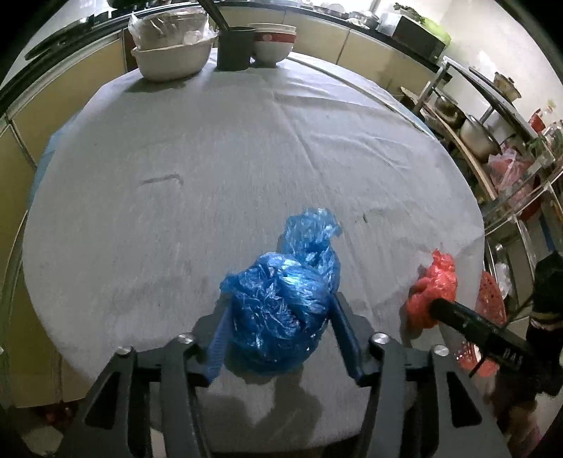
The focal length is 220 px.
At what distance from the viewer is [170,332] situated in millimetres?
141

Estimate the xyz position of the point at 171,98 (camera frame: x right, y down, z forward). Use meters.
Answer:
(-0.183, -0.238, 0.267)

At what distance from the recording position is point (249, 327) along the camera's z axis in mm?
103

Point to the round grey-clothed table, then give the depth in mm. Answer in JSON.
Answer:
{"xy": [211, 159], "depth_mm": 221}

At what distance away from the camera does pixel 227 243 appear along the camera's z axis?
183mm

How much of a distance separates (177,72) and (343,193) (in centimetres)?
38.7

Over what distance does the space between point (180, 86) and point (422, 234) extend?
0.468 metres

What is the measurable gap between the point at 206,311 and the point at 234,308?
0.062 metres

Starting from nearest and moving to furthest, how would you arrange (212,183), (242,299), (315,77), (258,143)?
(242,299) < (212,183) < (258,143) < (315,77)

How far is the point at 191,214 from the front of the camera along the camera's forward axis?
0.187 meters

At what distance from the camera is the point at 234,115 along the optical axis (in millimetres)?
266

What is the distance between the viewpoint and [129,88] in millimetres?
274

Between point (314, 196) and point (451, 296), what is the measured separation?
177 millimetres

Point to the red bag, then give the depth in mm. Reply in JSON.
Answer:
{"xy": [433, 289], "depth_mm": 158}

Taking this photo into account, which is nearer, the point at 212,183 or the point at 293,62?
the point at 212,183

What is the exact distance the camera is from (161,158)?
0.683 ft

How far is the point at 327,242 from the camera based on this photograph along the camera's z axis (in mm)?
158

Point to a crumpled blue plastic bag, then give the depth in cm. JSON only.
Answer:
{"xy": [282, 310], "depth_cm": 10.5}

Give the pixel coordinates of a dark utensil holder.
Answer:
(236, 49)

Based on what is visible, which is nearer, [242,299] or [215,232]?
[242,299]

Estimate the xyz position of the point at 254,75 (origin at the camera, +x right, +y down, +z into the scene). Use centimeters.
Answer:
(-5.4, -34.4, 34.8)
